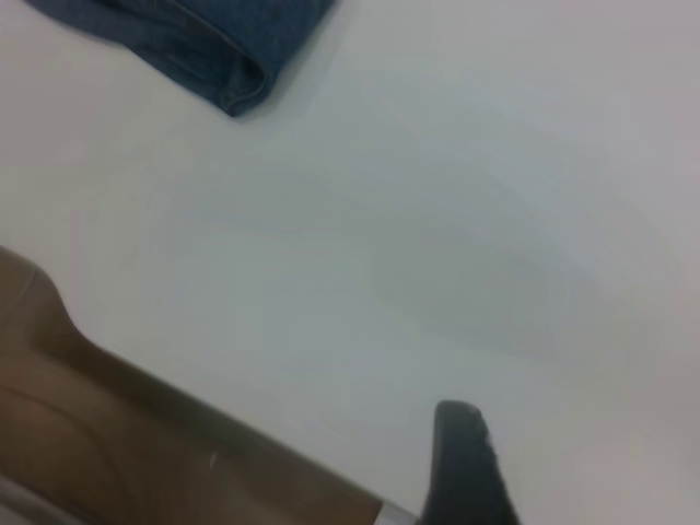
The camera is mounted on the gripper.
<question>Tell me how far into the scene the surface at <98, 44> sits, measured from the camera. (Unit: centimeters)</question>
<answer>Around 46.1 cm.</answer>
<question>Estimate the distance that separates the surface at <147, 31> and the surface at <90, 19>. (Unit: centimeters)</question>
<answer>Around 4.5 cm.</answer>
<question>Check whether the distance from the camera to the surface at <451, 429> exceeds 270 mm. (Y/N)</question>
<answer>N.</answer>
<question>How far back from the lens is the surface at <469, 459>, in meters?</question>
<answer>Around 0.102 m.</answer>
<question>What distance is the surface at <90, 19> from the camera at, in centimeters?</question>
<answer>Around 44.5 cm.</answer>
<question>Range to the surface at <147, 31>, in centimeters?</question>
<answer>Around 43.3 cm.</answer>
